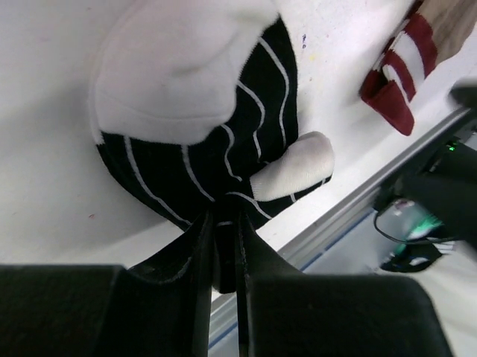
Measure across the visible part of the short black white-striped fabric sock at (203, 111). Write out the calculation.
Physical size ~ 8.4 cm
Opposite edges: (100, 151), (296, 77)
Size in pixels = sqrt((296 - 100)**2 + (151 - 77)**2) = 210 px
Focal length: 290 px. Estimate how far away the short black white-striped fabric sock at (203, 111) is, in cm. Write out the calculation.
Depth = focal length * physical size / size in pixels = 290 * 8.4 / 210 = 11.6 cm
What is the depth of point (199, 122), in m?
0.110
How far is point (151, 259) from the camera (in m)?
0.083
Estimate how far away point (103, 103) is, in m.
0.092
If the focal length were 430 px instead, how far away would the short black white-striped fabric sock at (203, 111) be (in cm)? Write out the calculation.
Depth = focal length * physical size / size in pixels = 430 * 8.4 / 210 = 17.2 cm
